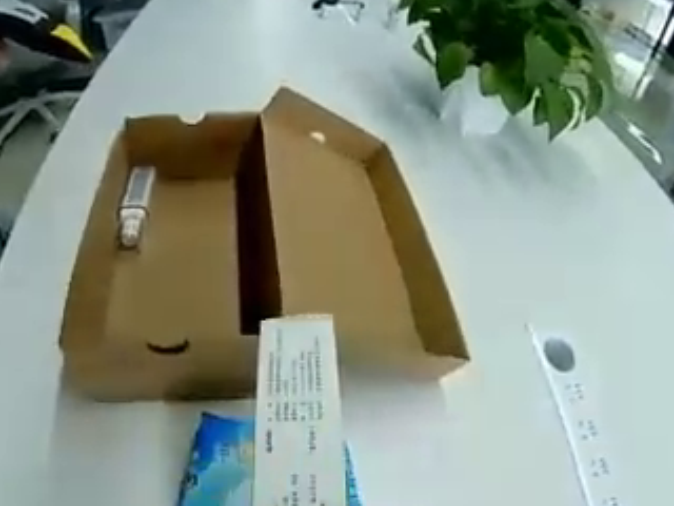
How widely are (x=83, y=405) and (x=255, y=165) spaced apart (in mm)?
286

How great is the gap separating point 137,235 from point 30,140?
2.01 m

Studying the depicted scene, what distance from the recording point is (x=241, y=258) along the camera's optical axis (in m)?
0.44

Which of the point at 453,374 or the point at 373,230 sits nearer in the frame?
the point at 453,374

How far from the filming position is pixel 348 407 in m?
0.34

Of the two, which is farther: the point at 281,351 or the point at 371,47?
the point at 371,47

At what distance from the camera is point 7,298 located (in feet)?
1.16

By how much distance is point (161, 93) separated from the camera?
2.186 ft

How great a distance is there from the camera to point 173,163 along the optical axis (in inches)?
19.23

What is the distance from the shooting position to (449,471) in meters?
0.32

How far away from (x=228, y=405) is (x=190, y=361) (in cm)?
6.7

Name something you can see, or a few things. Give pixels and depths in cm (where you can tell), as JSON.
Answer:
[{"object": "small tube", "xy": [133, 209], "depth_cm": 42.1}, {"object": "blue soft wipes pack", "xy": [222, 469], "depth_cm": 25.9}, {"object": "white printed strip", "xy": [584, 452], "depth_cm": 35.0}, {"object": "narrow white printed carton", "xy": [300, 462], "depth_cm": 12.1}, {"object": "shoe box", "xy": [258, 241]}]

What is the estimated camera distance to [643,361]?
0.45 meters

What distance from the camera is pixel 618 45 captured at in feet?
15.10

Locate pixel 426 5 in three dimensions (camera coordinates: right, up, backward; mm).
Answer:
(144, 391, -608)

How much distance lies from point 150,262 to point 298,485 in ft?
1.15

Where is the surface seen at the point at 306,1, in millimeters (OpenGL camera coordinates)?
(-77, 798, -1233)

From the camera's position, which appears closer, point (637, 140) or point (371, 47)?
point (371, 47)
